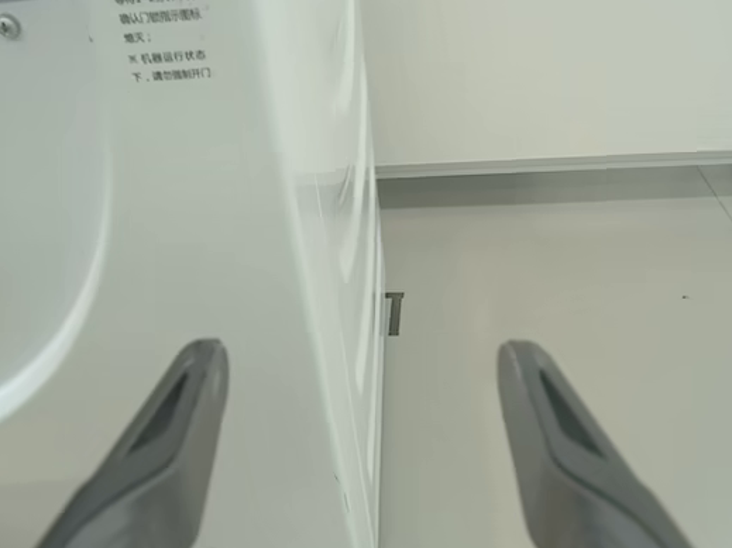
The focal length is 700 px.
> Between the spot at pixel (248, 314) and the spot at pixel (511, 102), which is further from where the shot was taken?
the spot at pixel (511, 102)
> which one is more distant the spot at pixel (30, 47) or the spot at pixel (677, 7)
the spot at pixel (677, 7)
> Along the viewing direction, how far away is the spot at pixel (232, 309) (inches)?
11.5 in
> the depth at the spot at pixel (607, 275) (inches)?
32.2 in
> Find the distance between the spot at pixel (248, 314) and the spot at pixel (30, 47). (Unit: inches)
5.2 in
